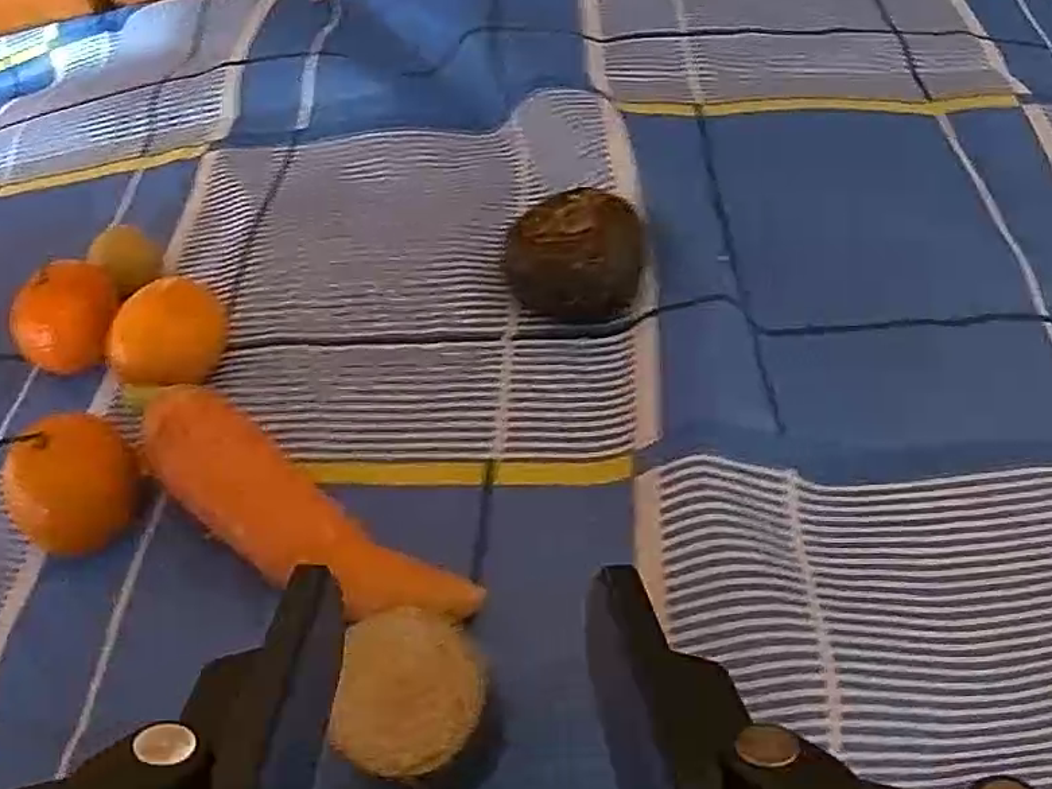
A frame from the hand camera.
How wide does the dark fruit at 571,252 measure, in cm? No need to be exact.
I'd say 4 centimeters.
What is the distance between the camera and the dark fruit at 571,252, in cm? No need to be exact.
Its depth is about 23 centimeters.
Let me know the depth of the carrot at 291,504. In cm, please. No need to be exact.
The carrot at 291,504 sits about 19 centimeters away.
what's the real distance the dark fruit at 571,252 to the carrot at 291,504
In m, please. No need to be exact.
Roughly 0.10 meters in a straight line.
